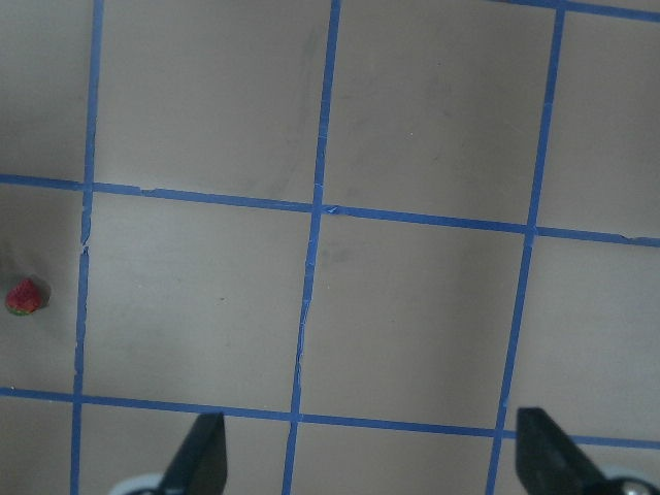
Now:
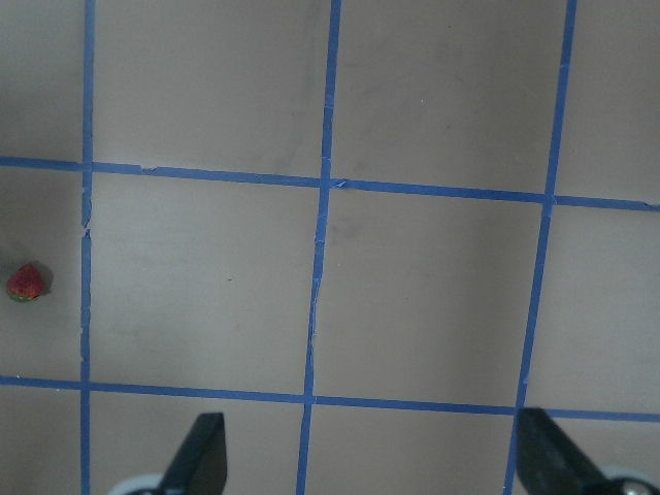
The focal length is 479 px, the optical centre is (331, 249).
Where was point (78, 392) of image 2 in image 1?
[71, 404]
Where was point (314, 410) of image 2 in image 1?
[300, 428]
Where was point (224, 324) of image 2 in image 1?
[215, 342]
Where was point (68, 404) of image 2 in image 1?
[60, 416]
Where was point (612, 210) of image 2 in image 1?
[590, 242]
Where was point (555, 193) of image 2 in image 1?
[537, 224]
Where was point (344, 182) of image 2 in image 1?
[336, 208]
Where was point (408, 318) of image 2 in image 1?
[394, 340]
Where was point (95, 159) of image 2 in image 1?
[96, 179]
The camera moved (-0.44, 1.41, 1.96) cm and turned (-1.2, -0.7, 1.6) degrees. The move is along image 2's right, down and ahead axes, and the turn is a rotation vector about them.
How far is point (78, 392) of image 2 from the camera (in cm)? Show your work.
Same point in image 1: (71, 404)
Lens distortion: small
Corrected for the turn = (71, 404) rotated by (1.2, 0.7, -1.6) degrees = (84, 399)
Disparity in y = 399 - 392 = 7 px, too small to triangulate
Depth: about 52.3 cm
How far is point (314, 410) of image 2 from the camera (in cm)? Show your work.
Same point in image 1: (300, 428)
Lens distortion: small
Corrected for the turn = (300, 428) rotated by (1.2, 0.7, -1.6) degrees = (311, 417)
Disparity in y = 417 - 410 = 7 px, too small to triangulate
Depth: about 53.3 cm
